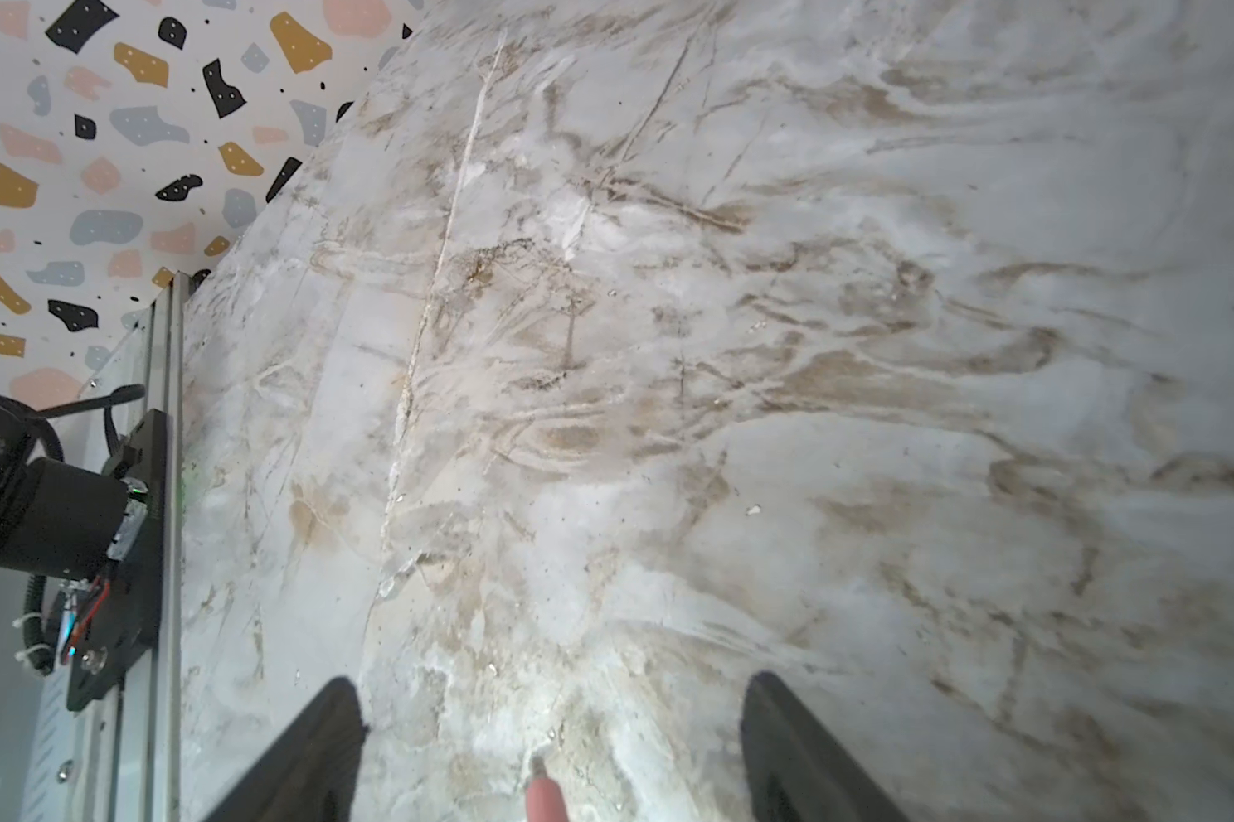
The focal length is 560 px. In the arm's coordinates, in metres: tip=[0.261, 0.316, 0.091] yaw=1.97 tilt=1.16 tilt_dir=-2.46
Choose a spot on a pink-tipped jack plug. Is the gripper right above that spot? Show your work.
Pink-tipped jack plug: at (549, 814)
Going straight down, the gripper lands at: (698, 736)
Offset right in the picture ≈ -0.042 m
Offset up in the picture ≈ -0.016 m
Picture right, in the arm's axes = (cos(yaw), sin(yaw)) = (cos(1.97), sin(1.97)) = (-0.389, 0.921)
Picture up, in the arm's axes = (-sin(yaw), cos(yaw)) = (-0.921, -0.389)
Move = offset right · picture right + offset up · picture up = -0.042 · (-0.389, 0.921) + (-0.016) · (-0.921, -0.389) = (0.031, -0.032) m
Goal = tip + move = (0.261, 0.316) + (0.031, -0.032) = (0.292, 0.284) m
Length of the move = √(0.031² + (-0.032)²) = 0.045 m
Lined up (within 0.02 m)? 0.045 ≥ 0.02, so no
